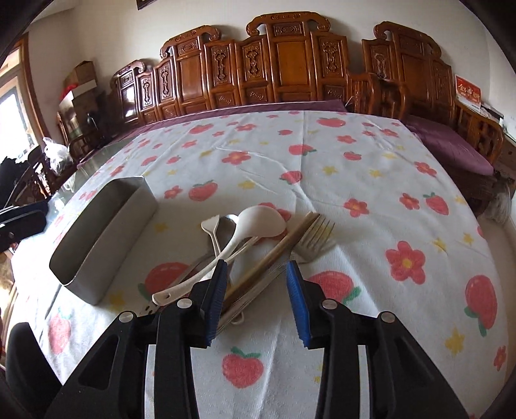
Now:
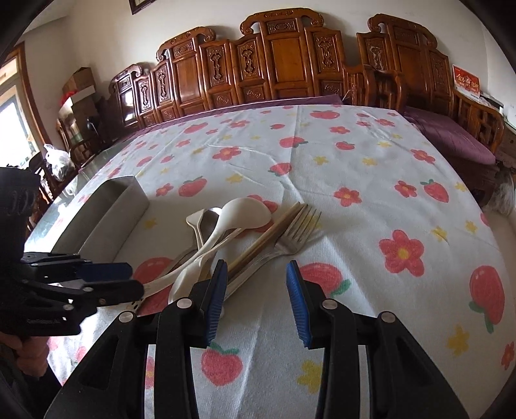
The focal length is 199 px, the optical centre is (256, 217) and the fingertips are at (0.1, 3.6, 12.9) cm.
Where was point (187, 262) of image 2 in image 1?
[205, 269]
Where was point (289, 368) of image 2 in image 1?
[307, 370]
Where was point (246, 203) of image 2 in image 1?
[262, 212]
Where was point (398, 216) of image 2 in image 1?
[403, 228]
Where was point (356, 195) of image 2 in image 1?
[364, 206]
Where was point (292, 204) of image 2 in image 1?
[305, 213]
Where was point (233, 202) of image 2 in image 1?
[249, 210]
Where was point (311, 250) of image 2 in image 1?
[325, 258]
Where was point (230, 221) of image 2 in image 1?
[248, 229]
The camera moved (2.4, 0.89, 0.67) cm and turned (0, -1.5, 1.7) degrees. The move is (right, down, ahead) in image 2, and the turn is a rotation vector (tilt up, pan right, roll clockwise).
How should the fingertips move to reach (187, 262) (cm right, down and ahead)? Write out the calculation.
Same point in image 1: (205, 269)
Lens distortion: too large to triangulate
Depth by eye ~ 18.6 cm
Right of the camera ~ -6.9 cm
Down from the camera ~ 4.5 cm
From the fingertips = (right, down, depth) - fingertips = (-6.9, 4.5, 18.6) - (0.1, 3.6, 12.9) = (-7.0, 0.9, 5.7) cm
If I closed now, would that point be between the fingertips? no
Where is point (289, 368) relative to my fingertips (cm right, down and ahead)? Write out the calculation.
Same point in image 1: (307, 370)
Lens distortion: too large to triangulate
Depth by eye ~ 11.5 cm
Right of the camera ~ 2.4 cm
Down from the camera ~ 11.3 cm
From the fingertips = (right, down, depth) - fingertips = (2.4, 11.3, 11.5) - (0.1, 3.6, 12.9) = (2.3, 7.7, -1.4) cm
If I closed now, would that point be between the fingertips? no
